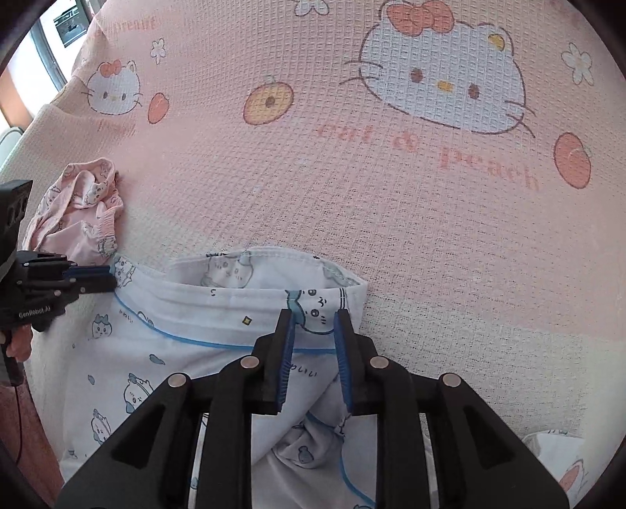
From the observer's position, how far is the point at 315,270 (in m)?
0.15

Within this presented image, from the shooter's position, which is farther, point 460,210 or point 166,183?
point 166,183

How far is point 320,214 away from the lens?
0.19 meters

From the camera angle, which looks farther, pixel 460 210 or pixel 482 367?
pixel 460 210

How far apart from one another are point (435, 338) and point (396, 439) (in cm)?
10.0

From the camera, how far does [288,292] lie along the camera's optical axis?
136mm

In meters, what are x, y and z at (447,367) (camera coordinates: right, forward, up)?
(0.083, 0.120, -0.067)

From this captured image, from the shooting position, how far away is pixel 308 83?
0.24m

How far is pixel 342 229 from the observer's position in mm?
177

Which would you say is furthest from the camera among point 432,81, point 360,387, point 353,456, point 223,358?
point 432,81

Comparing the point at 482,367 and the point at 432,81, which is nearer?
the point at 482,367

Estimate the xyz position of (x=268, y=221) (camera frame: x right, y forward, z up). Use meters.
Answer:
(-0.035, 0.192, 0.030)

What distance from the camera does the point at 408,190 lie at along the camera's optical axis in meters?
0.18

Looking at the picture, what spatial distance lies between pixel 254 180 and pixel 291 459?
228mm

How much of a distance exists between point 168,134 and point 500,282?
1.580ft

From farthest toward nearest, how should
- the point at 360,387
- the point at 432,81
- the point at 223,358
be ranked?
the point at 432,81
the point at 223,358
the point at 360,387

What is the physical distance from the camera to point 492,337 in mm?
120

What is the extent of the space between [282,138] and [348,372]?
0.24 meters

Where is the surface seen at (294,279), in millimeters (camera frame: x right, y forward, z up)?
(-11, 148, -13)

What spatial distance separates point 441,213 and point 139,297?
0.26 meters

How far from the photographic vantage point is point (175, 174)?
0.838ft

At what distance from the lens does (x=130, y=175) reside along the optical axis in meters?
0.29

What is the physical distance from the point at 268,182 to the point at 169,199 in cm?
12.4
